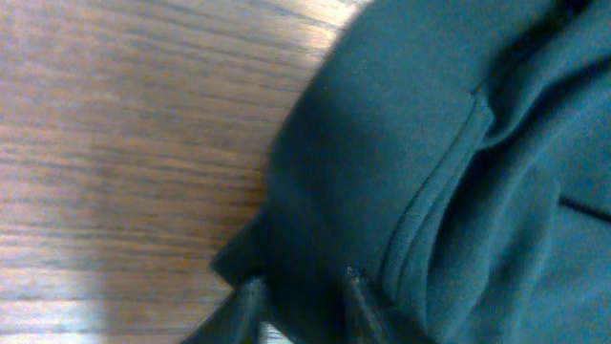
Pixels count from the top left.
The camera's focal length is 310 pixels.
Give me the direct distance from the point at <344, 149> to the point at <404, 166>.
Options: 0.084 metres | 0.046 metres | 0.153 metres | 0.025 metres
0.025 metres
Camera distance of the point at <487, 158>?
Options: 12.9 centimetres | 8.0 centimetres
12.9 centimetres
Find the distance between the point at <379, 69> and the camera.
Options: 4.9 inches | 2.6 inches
4.9 inches
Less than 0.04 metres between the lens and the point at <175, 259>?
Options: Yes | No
No
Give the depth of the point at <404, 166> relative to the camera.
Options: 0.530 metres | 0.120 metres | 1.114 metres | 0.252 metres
0.120 metres
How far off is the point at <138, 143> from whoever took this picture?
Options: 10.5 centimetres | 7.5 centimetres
10.5 centimetres
